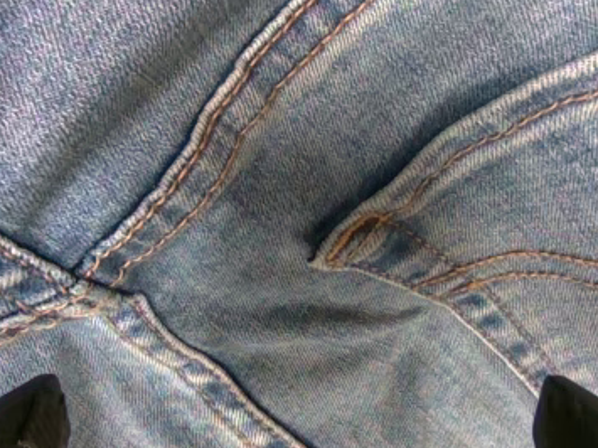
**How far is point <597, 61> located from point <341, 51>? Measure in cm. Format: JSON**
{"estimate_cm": 5.5}

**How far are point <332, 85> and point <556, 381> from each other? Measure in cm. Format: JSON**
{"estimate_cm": 6.8}

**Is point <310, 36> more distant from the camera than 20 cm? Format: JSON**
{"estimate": false}

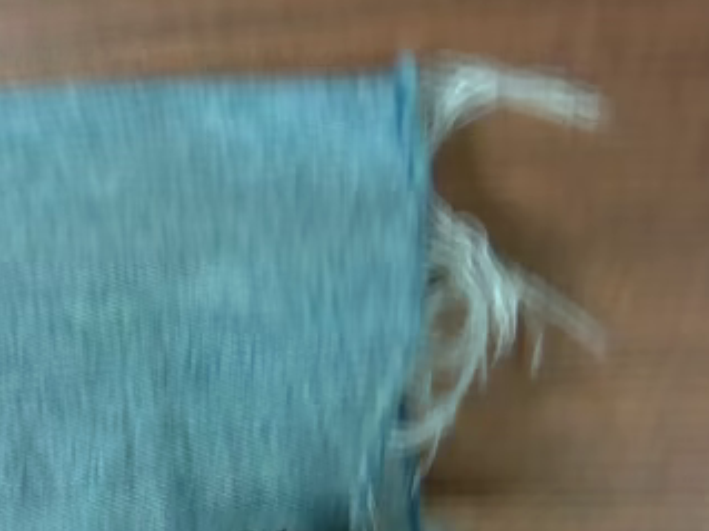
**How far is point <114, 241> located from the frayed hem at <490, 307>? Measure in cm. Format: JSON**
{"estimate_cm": 6.8}

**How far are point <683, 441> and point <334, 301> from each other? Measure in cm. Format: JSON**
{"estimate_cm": 6.1}

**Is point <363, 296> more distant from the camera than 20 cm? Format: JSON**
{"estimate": false}

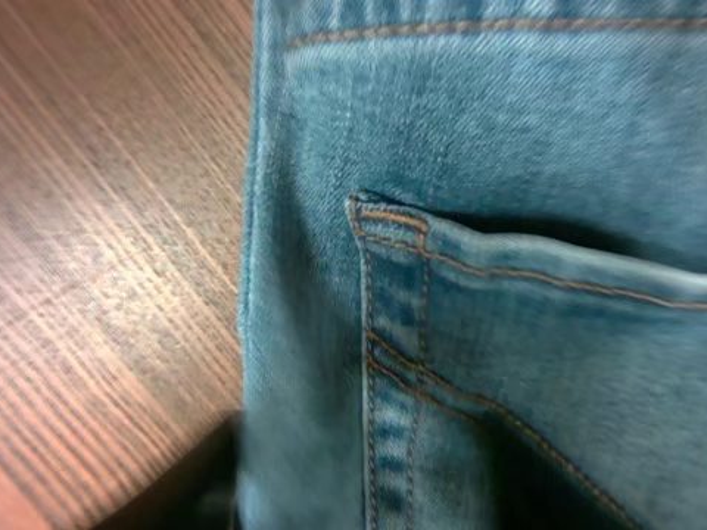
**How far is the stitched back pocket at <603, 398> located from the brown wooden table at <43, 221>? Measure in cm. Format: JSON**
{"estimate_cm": 15.1}

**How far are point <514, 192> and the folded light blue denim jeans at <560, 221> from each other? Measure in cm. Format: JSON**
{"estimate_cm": 1.4}

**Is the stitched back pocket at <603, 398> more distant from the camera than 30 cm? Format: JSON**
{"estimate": false}

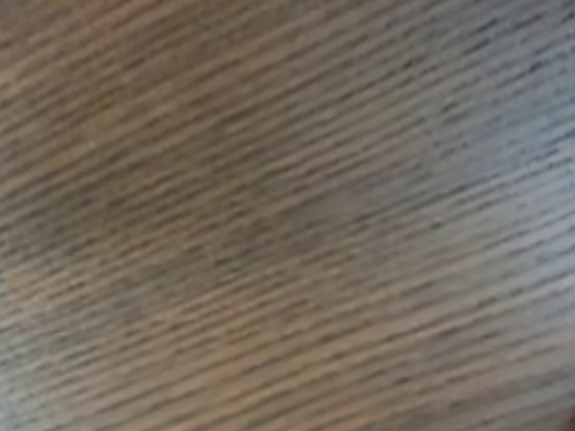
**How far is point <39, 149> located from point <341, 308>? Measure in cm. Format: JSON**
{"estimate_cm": 5.9}

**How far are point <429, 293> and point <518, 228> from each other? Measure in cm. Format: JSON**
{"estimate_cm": 1.7}

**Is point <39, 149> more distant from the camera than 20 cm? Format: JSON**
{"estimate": false}

